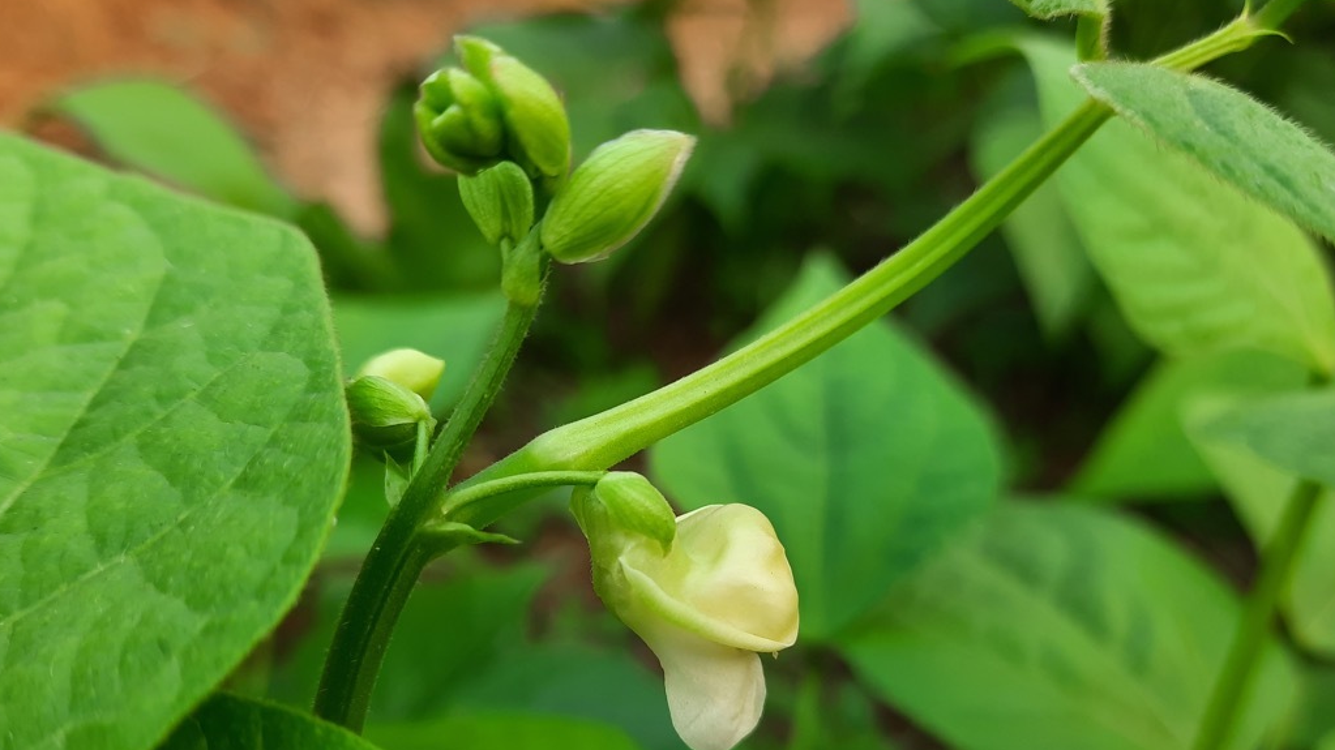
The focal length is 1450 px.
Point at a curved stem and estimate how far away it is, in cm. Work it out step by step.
Pixel: (843, 304)
Edge pixels: (467, 517), (1295, 3)
Span in the image = sqrt((1295 - 467)^2 + (517 - 3)^2) = 975 px
Actual span ≈ 6.9 cm
Distance from the camera = focal length * actual span / span in the image = 1450 * 6.9 / 975 = 10.3 cm
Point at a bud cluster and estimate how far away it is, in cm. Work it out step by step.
Pixel: (534, 153)
Edge pixels: (420, 88), (640, 228)
Span in the image = sqrt((640 - 420)^2 + (228 - 88)^2) = 261 px
Actual span ≈ 1.8 cm
Distance from the camera = focal length * actual span / span in the image = 1450 * 1.8 / 261 = 10.0 cm
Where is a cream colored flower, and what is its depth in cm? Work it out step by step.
Pixel: (701, 611)
Edge pixels: (585, 492), (754, 727)
Span in the image = sqrt((754 - 585)^2 + (727 - 492)^2) = 289 px
Actual span ≈ 2.0 cm
Distance from the camera = focal length * actual span / span in the image = 1450 * 2.0 / 289 = 10.0 cm
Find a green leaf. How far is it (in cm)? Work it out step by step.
Pixel: (1064, 648)
Edge pixels: (867, 622), (1293, 680)
Span in the image = sqrt((1293 - 867)^2 + (680 - 622)^2) = 430 px
Actual span ≈ 6.4 cm
Distance from the camera = focal length * actual span / span in the image = 1450 * 6.4 / 430 = 21.6 cm
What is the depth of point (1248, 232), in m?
0.175
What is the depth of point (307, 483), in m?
0.094
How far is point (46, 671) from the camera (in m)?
0.092
